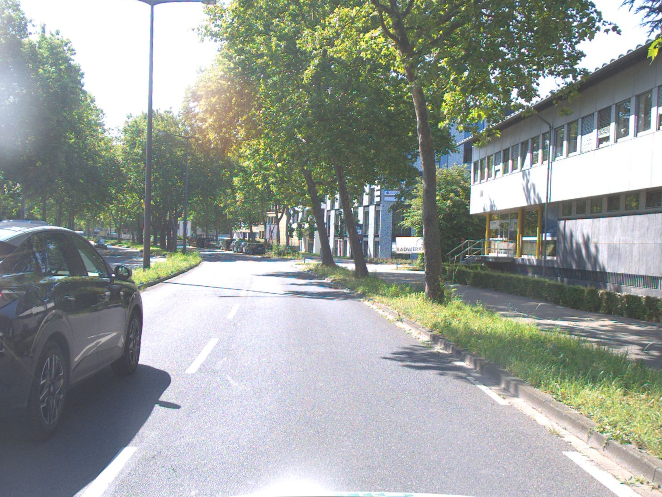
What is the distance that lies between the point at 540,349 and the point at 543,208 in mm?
28539

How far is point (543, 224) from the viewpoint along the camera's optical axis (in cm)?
3587

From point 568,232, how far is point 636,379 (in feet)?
84.9

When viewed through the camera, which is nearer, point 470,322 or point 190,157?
point 470,322

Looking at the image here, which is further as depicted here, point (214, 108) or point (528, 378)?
point (214, 108)

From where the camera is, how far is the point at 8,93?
45.4 m

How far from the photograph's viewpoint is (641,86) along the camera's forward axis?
25030 mm

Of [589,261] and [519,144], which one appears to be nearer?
[589,261]

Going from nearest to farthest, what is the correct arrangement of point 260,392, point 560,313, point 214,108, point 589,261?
point 260,392 → point 560,313 → point 214,108 → point 589,261

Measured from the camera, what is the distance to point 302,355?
383 inches

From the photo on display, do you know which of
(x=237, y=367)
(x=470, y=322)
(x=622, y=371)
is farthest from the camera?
(x=470, y=322)

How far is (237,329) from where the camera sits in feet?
40.3

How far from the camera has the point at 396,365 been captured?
9.10 metres

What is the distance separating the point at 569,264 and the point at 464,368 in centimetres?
2470

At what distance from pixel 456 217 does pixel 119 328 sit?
46.8 meters

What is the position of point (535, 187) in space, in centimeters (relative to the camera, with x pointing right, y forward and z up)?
(1066, 3490, 303)

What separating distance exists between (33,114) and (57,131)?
4.15m

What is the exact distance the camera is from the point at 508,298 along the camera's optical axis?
22685 millimetres

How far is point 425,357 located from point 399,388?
2231 millimetres

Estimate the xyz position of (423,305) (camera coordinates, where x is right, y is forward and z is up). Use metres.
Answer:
(2.05, 14.88, -1.20)

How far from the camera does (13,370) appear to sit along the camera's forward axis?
450 centimetres

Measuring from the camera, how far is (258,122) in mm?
29933

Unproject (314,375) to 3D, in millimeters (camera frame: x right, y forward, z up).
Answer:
(-206, 8112, -1470)
